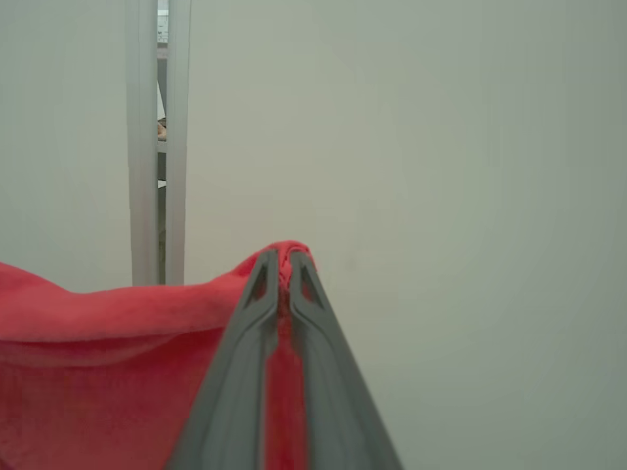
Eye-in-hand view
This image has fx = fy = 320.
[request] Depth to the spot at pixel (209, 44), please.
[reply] Roughly 42.8cm.
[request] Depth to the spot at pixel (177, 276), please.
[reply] Roughly 48.8cm.
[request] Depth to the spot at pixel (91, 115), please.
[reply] Roughly 43.5cm.
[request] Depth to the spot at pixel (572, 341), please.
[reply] Roughly 53.7cm.
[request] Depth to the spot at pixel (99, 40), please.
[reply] Roughly 41.7cm.
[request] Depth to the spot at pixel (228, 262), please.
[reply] Roughly 48.8cm.
